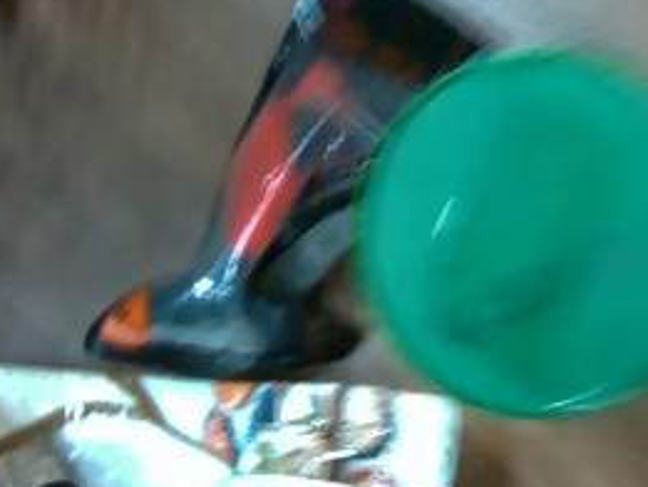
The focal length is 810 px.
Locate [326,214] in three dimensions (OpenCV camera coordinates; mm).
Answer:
(2, -9, 250)

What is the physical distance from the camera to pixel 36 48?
32.5 centimetres

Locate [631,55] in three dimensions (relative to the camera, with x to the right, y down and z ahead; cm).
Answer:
(9.1, -5.6, 22.6)

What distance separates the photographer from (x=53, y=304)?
1.001 feet

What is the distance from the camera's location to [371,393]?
22.5 centimetres

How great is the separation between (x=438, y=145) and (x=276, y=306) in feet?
0.342

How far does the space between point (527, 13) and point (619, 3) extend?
2.8 centimetres

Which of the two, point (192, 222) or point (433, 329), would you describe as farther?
point (192, 222)

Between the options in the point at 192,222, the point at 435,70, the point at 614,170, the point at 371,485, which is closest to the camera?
the point at 614,170

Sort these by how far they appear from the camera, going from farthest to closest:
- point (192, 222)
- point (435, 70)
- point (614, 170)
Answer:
point (192, 222), point (435, 70), point (614, 170)

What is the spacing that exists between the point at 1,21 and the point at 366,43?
15.9 cm

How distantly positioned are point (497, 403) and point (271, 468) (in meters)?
0.103

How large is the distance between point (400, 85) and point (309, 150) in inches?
1.33

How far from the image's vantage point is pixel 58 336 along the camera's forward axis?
0.991ft

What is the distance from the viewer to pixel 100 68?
310mm

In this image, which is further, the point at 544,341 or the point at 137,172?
the point at 137,172

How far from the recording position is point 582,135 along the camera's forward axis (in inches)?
5.87

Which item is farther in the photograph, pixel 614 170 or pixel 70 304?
pixel 70 304

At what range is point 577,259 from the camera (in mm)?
146

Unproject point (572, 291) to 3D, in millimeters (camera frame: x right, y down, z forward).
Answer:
(47, 9, 146)

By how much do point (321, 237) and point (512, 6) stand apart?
0.307ft

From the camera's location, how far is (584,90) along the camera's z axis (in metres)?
0.151

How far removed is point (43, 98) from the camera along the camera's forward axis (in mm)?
320
